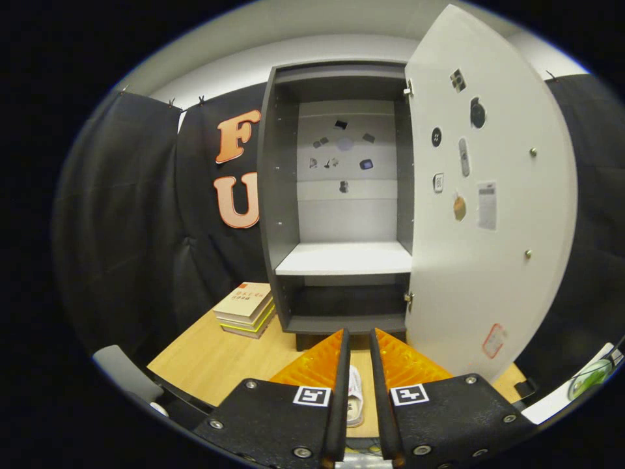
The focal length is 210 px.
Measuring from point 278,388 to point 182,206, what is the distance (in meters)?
1.107

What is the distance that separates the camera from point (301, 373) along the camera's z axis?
0.088 metres

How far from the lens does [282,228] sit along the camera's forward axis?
568mm

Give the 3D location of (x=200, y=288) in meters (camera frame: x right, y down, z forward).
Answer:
(-0.605, 0.303, 0.979)

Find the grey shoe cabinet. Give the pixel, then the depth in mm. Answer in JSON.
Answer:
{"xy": [280, 195], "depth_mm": 561}

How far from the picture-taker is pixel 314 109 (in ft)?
2.109

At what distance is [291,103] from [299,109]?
0.093 meters

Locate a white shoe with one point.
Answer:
(354, 394)

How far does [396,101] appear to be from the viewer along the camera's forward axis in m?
0.548

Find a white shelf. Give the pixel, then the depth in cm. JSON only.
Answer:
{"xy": [344, 258], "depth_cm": 52.5}

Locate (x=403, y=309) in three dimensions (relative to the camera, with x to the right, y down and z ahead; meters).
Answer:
(0.256, 0.251, 0.545)

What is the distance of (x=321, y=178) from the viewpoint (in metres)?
0.699

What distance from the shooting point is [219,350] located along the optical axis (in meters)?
0.573

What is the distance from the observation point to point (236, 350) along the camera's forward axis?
57.3cm

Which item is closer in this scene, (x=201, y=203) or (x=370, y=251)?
(x=370, y=251)

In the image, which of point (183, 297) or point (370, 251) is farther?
point (183, 297)

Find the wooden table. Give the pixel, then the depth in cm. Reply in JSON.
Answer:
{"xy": [217, 364], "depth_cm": 49.8}

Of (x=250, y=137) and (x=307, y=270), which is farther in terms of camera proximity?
(x=250, y=137)

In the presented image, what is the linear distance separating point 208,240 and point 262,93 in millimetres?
882

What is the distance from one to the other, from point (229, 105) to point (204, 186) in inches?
19.57

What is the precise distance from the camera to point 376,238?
70.9 cm
